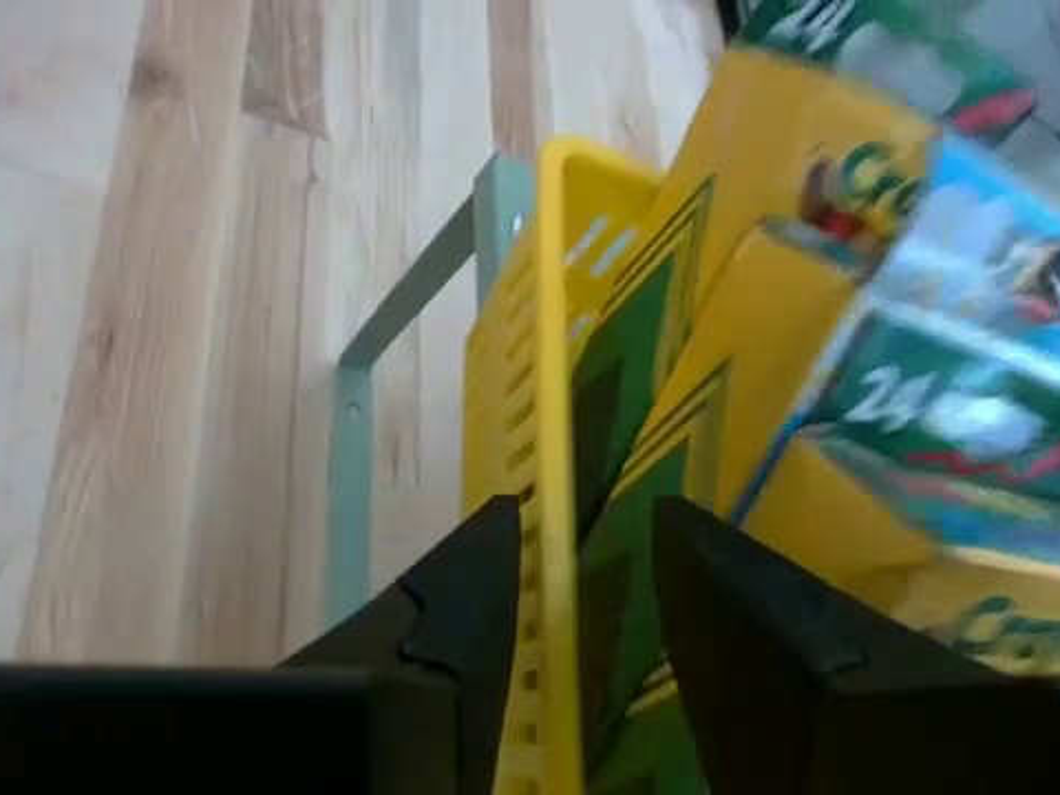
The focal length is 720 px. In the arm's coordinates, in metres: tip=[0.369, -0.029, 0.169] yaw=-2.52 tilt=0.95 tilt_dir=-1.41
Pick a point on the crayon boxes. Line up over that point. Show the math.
Crayon boxes: pixel (873, 398)
Where the gripper would land: (275, 650)
Offset right in the image ≈ 0.022 m
Offset up in the image ≈ 0.011 m
Image right, in the arm's axes = (cos(yaw), sin(yaw)) = (cos(-2.52), sin(-2.52)) = (-0.813, -0.582)
Image up, in the arm's axes = (-sin(yaw), cos(yaw)) = (0.582, -0.813)
Move = offset right × image right + offset up × image up = 0.022 × (-0.813, -0.582) + 0.011 × (0.582, -0.813) = (-0.011, -0.022) m
Goal = tip + move = (0.369, -0.029) + (-0.011, -0.022) = (0.358, -0.051) m
Distance to move = √((-0.011)² + (-0.022)²) = 0.025 m
Lined up already (within 0.02 m)? 0.025 ≥ 0.02, so no
